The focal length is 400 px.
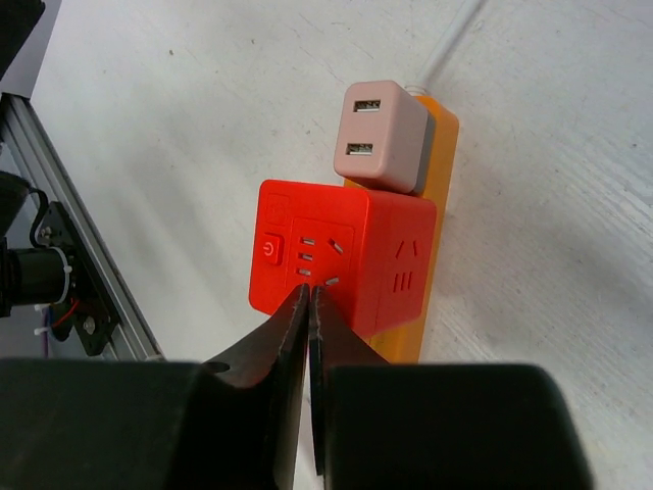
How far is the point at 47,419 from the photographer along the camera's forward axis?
0.104 feet

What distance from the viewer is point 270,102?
0.294 meters

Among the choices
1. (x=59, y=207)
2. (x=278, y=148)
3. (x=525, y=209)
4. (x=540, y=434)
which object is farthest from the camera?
(x=59, y=207)

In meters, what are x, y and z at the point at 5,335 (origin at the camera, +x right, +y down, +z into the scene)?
(-0.429, 0.113, 0.528)

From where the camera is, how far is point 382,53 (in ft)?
0.795

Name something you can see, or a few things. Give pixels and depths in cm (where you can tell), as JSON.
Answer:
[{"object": "pink adapter", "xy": [383, 133], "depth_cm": 15.8}, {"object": "red cube plug", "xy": [342, 255], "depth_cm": 14.9}, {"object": "orange power strip", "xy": [441, 204]}]

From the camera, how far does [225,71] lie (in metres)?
0.322

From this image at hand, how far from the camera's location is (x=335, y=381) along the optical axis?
1.34 inches

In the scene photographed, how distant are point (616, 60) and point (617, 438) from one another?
169mm

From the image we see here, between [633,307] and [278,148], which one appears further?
[278,148]

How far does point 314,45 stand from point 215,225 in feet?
0.513

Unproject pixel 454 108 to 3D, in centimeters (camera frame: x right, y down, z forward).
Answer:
(7.0, -7.8, 21.8)

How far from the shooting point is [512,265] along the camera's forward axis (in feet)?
0.662

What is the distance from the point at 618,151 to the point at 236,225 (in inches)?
9.69

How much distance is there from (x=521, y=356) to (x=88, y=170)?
47.4 cm

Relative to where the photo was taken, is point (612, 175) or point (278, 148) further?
point (278, 148)

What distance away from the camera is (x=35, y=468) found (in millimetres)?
30

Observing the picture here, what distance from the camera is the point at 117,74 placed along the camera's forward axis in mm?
419
